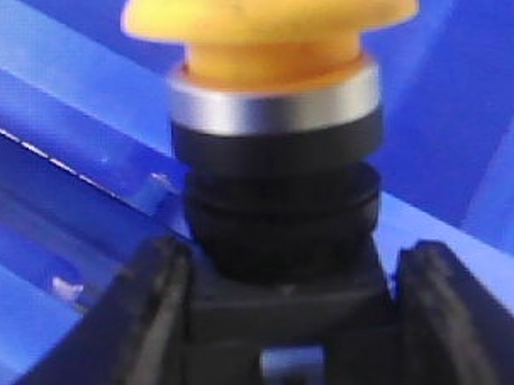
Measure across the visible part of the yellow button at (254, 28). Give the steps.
Real span ≈ 3.5 cm
Opposite edges: (135, 35), (401, 21)
Apparent span = √((401 − 135)² + (35 − 21)²) = 266 px
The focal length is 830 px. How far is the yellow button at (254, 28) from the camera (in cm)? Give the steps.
Distance = focal length × real span / apparent span = 830 × 3.5 / 266 = 10.9 cm
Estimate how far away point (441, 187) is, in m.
0.35
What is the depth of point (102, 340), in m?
0.09
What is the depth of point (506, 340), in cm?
9.0
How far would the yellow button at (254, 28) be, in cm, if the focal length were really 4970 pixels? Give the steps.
Distance = focal length × real span / apparent span = 4970 × 3.5 / 266 = 65.4 cm
